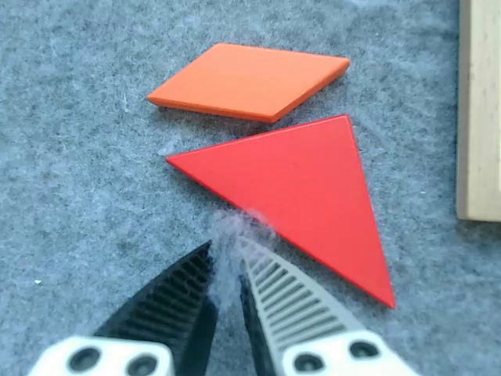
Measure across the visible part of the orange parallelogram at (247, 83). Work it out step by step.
True span ≈ 2.6 cm
Endpoints: (244, 118), (252, 46)
Span in the image = √((252 - 244)² + (118 - 46)²) = 72 px
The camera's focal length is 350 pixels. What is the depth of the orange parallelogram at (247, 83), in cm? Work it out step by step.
Distance = focal length · true span / span in the image = 350 · 2.6 / 72 = 12.6 cm
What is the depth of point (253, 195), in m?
0.123
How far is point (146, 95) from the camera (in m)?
0.140
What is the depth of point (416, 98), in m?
0.126
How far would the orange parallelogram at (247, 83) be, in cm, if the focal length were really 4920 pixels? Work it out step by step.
Distance = focal length · true span / span in the image = 4920 · 2.6 / 72 = 177.7 cm
